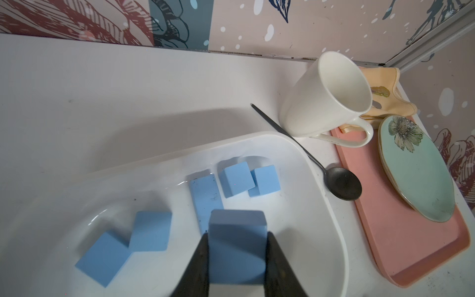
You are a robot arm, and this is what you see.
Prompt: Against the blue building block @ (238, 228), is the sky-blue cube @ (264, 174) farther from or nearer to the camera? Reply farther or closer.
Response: Farther

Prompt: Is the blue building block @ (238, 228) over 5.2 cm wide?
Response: No

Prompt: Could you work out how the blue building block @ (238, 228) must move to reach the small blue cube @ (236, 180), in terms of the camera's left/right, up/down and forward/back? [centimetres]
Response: 0.1 cm left; 0.1 cm up; 10.6 cm forward

